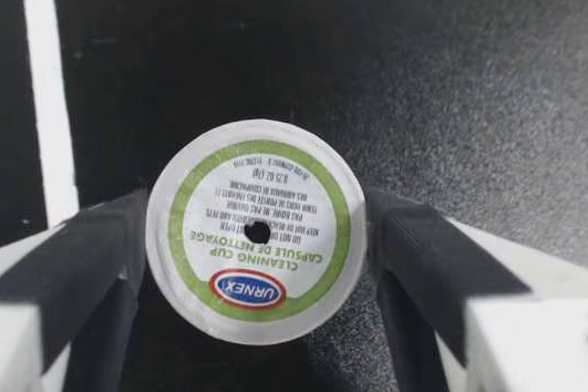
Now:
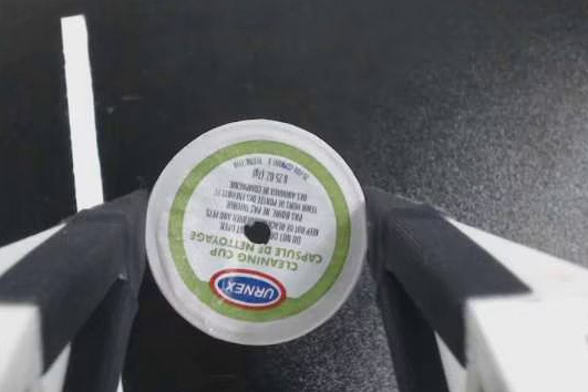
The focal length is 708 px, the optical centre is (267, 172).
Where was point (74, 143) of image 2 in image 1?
[38, 94]
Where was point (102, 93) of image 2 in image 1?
[69, 35]
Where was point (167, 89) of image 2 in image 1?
[146, 29]
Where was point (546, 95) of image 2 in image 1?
out of view
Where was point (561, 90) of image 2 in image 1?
out of view
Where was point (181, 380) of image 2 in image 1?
[165, 369]
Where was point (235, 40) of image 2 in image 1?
out of view
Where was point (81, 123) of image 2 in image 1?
[45, 71]
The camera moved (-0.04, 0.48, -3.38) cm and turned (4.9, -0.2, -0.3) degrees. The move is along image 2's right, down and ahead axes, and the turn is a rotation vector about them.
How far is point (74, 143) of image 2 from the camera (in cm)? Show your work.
Same point in image 1: (38, 94)
Lens distortion: small
Corrected for the turn = (38, 94) rotated by (-4.9, 0.2, 0.3) degrees = (42, 154)
Parallax in x = 42 − 74 = -32 px
Pixels from centre = 42 − 267 = -225 px
Depth = (focal length × move right − pixels from centre × move ahead) / parallax = (708 × (-0.04) − (-225) × (-3.38)) / (-32) = (-28.32 − 760.5) / (-32) = -788.82 / (-32) = 24.7 cm
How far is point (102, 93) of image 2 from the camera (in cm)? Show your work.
Same point in image 1: (69, 35)
Lens distortion: small
Corrected for the turn = (69, 35) rotated by (-4.9, 0.2, 0.3) degrees = (75, 96)
Parallax in x = 75 − 102 = -27 px
Pixels from centre = 75 − 267 = -192 px
Depth = (focal length × move right − pixels from centre × move ahead) / parallax = (708 × (-0.04) − (-192) × (-3.38)) / (-27) = (-28.32 − 648.96) / (-27) = -677.28 / (-27) = 25.1 cm
